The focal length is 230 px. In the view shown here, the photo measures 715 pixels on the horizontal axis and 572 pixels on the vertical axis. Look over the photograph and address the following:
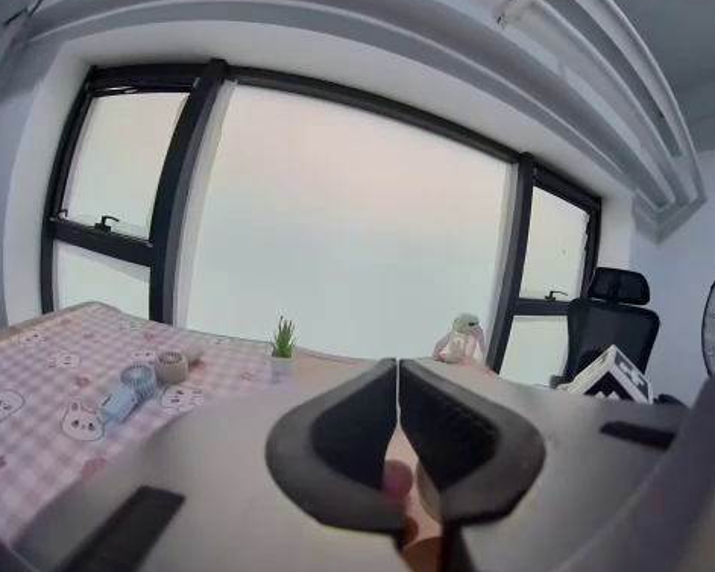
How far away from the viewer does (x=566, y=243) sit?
117.6 cm

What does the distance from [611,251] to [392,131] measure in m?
1.781

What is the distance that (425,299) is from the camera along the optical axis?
1.112m

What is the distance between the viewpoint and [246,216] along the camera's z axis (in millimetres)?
938

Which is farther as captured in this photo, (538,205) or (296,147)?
(538,205)

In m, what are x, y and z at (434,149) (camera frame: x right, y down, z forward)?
(0.377, -0.686, 0.975)

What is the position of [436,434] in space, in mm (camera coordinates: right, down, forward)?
(29, 61, 82)

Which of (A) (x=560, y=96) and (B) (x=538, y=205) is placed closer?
(A) (x=560, y=96)

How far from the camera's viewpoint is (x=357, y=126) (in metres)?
0.912

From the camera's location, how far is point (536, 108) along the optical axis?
0.654 m

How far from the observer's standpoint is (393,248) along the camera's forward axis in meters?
1.042

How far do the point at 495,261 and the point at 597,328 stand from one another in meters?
0.652

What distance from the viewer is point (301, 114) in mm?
871

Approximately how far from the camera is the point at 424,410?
0.090 meters

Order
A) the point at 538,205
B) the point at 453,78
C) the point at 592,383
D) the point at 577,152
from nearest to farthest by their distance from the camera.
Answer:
the point at 592,383, the point at 453,78, the point at 577,152, the point at 538,205

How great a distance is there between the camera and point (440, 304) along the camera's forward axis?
1129 mm

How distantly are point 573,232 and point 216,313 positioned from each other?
221.8cm

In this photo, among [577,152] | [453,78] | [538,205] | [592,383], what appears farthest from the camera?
[538,205]

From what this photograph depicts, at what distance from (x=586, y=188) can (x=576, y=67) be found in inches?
40.48

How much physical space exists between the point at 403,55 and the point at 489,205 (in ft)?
2.867

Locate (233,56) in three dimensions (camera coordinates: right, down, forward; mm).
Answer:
(-601, -950, 660)

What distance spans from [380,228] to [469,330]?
0.598m

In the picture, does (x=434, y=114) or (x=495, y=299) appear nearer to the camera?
(x=434, y=114)
